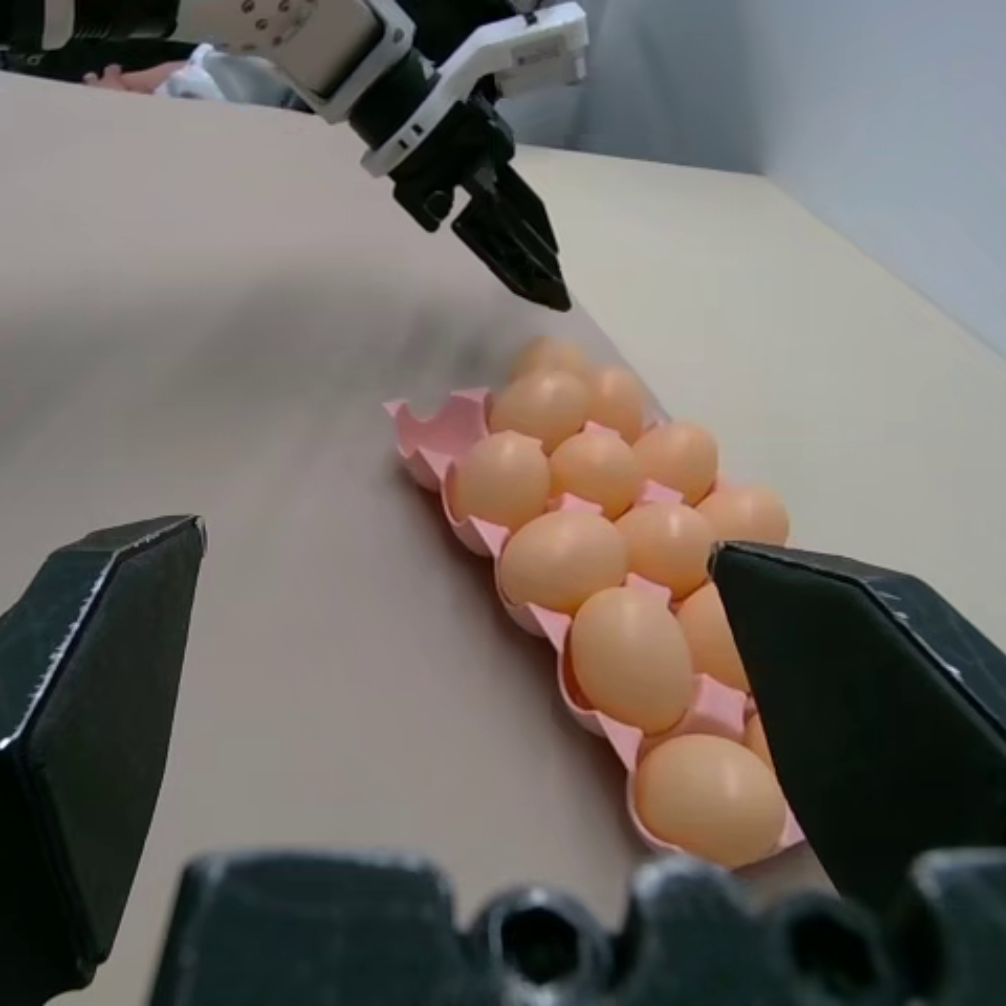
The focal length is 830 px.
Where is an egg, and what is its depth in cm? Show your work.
Position in the image: (705, 795)
Opposite edges: (687, 849), (735, 744)
Size in the image = √((735 − 687)² + (849 − 744)²) = 115 px
Actual size ≈ 3.5 cm
Distance = focal length × actual size ÷ size in the image = 830 × 3.5 ÷ 115 = 25.3 cm
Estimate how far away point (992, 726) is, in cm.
6.1
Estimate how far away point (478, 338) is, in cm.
49.5
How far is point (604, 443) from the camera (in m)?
0.351
